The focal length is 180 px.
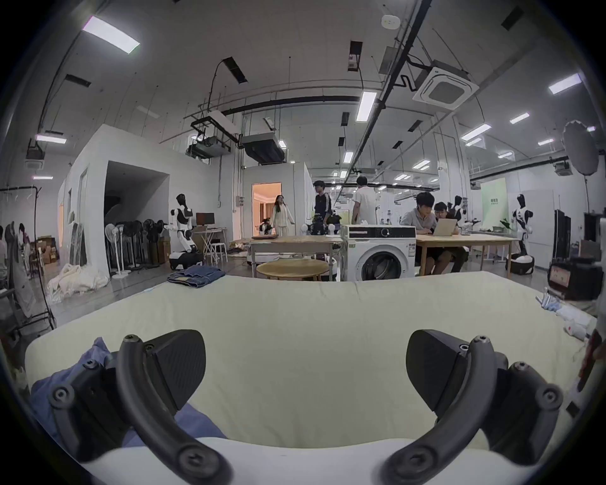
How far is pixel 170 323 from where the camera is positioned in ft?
1.373

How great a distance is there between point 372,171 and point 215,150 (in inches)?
262.32

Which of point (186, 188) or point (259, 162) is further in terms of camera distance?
point (259, 162)

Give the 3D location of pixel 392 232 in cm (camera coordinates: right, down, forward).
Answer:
(70.0, -8.0, 130.2)

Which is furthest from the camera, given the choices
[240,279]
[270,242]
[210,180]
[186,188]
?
[210,180]

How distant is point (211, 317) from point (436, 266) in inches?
90.17

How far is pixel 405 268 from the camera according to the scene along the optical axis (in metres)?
1.331

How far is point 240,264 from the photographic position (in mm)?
3908

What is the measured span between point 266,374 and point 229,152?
21.607 ft

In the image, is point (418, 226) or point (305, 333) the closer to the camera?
point (305, 333)

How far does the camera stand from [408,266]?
4.344 feet

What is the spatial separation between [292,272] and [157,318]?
1.234m

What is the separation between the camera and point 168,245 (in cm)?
377.8

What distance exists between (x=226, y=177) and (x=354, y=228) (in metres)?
5.737

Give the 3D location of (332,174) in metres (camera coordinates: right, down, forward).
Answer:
(1.405, -3.253, 8.105)

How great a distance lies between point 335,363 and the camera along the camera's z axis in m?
0.326

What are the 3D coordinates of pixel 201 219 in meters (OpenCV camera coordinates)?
(-2.979, -0.687, 4.708)

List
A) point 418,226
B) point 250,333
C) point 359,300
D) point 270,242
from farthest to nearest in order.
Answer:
point 418,226, point 270,242, point 359,300, point 250,333

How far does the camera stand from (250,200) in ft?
21.058

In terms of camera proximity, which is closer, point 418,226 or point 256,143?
point 418,226

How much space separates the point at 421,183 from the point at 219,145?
8.419m

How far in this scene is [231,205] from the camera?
573.8 cm

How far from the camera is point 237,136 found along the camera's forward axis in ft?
17.519
